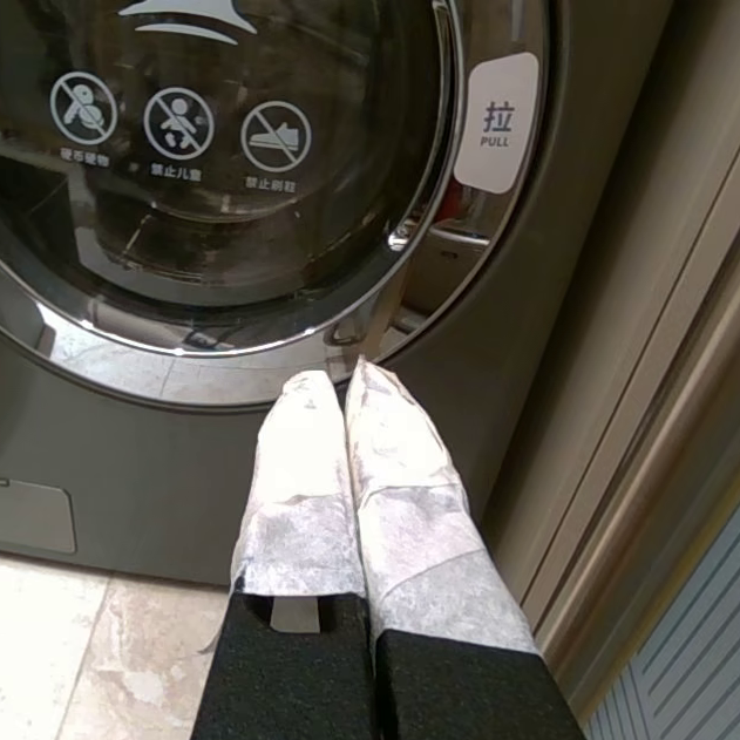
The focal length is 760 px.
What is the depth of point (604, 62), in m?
0.551
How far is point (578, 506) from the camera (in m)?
0.763
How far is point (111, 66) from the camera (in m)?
0.569
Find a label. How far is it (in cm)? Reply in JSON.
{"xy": [502, 80], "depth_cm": 55.0}
